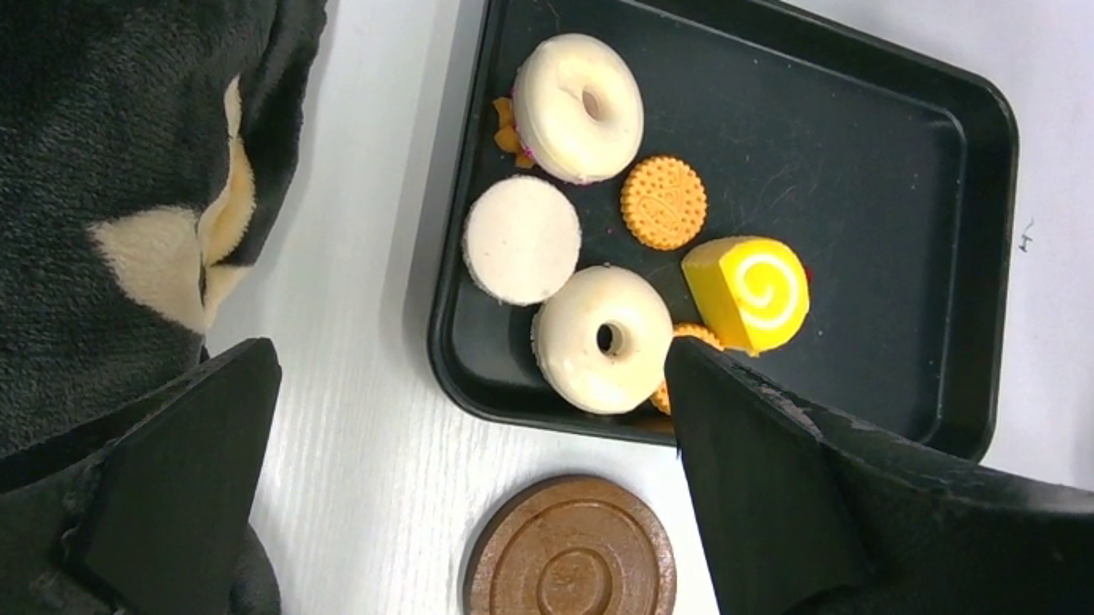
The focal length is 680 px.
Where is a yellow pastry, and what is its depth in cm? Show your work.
Location: (745, 272)
Endpoints: (731, 238), (773, 348)
Size in pixels = √((773 - 731)² + (348 - 238)²) = 118 px
True size ≈ 5.9 cm
Depth = focal length · true size / size in pixels = 680 · 5.9 / 118 = 34.0 cm
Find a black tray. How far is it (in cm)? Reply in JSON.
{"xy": [846, 139], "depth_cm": 40.2}
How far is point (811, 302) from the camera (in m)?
0.388
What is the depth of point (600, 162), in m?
0.306
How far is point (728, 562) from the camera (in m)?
0.114
